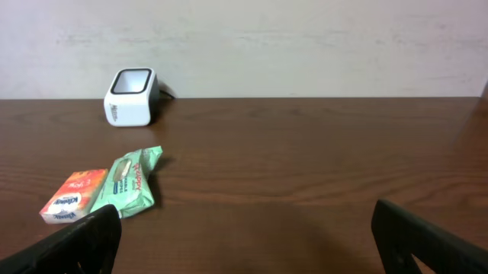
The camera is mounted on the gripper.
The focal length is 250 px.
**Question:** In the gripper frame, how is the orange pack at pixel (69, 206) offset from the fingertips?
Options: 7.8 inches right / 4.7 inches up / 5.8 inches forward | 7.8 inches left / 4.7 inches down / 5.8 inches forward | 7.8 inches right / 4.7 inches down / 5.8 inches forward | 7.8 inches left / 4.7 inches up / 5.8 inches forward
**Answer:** 7.8 inches left / 4.7 inches down / 5.8 inches forward

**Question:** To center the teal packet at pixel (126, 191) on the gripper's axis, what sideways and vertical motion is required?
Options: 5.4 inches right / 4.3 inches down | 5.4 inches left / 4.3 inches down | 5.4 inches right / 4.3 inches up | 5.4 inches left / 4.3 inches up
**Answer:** 5.4 inches left / 4.3 inches down

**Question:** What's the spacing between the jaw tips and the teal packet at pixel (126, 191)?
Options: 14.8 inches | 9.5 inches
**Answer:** 9.5 inches

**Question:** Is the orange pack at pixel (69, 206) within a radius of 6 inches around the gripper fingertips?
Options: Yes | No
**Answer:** No

